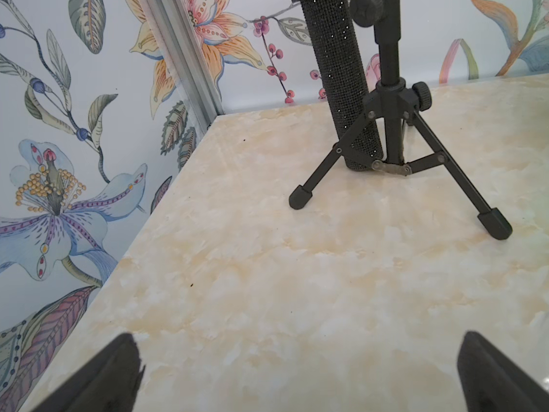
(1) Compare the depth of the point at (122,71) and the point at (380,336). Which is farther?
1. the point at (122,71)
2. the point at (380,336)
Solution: 1. the point at (122,71)
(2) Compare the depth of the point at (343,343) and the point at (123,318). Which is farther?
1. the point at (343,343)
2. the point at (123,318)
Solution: 2. the point at (123,318)
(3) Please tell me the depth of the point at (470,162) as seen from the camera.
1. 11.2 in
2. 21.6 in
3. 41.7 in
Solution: 1. 11.2 in
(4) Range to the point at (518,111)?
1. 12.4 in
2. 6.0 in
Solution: 1. 12.4 in
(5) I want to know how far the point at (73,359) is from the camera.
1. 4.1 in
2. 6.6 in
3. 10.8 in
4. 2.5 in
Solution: 3. 10.8 in
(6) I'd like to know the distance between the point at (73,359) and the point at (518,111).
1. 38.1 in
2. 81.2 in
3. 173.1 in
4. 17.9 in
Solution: 4. 17.9 in
